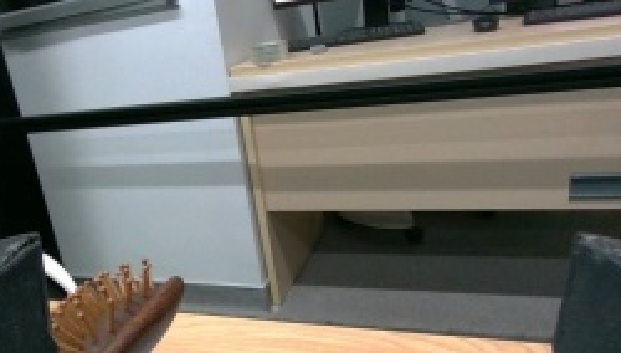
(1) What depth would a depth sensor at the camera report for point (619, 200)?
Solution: Approximately 1.31 m.
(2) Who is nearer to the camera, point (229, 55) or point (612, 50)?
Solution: Point (612, 50), it seems.
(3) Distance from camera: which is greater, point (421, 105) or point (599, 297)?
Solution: That's point (421, 105).
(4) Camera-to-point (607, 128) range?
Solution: Approximately 1.26 m.
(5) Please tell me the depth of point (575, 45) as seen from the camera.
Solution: 1.17 m or so.
